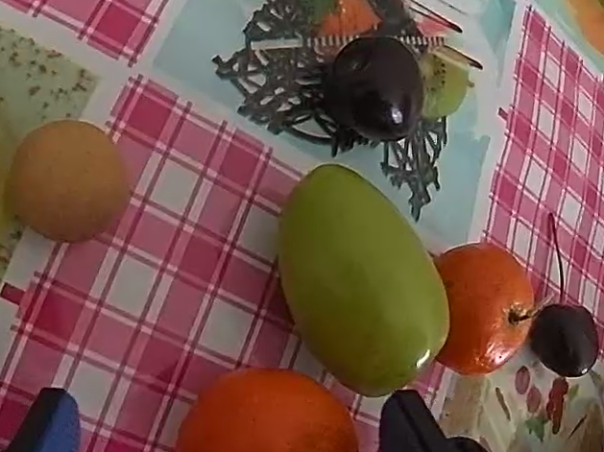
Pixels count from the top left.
<question>Which one is more in the foreground, the green fruit near (448, 82) or the orange near (267, 445)? Reply in plain English.</question>
<answer>In this photo, of the green fruit near (448, 82) and the orange near (267, 445), the one closer to the camera is the orange.</answer>
<question>How wide do my fingers need to spread to hold the green mango near (363, 289)? Report lengths in cm. Reply in plain English.</question>
<answer>A grasp on the green mango near (363, 289) requires a jaw opening of about 3.5 cm.</answer>
<question>Okay, and how long is the green mango near (363, 289)? Report lengths in cm. Reply in plain English.</question>
<answer>The real-world length of the green mango near (363, 289) comes to approximately 5.2 cm.</answer>
